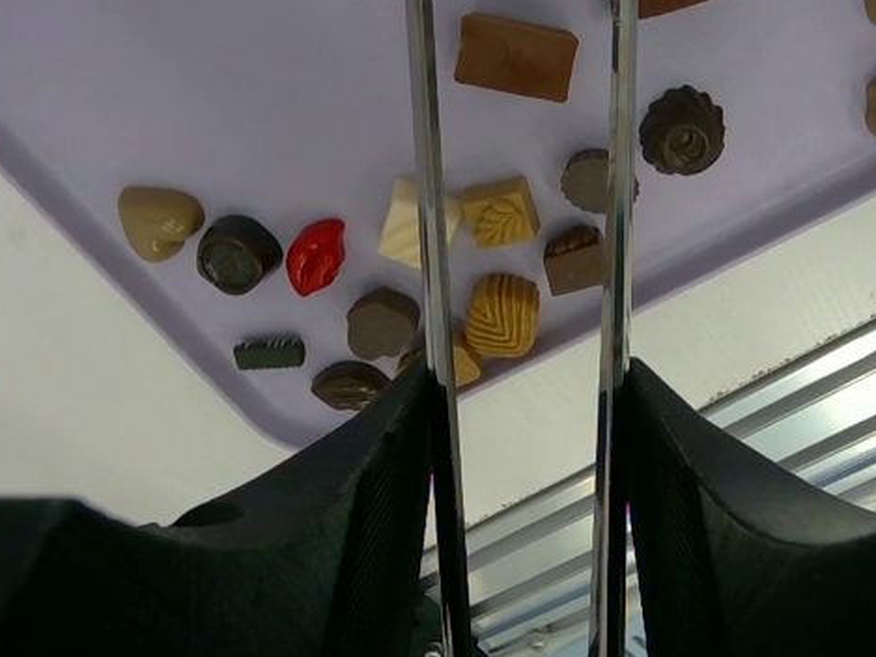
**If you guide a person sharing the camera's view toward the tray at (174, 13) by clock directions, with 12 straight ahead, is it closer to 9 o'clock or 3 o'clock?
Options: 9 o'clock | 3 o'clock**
9 o'clock

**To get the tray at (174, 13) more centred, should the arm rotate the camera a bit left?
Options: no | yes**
yes

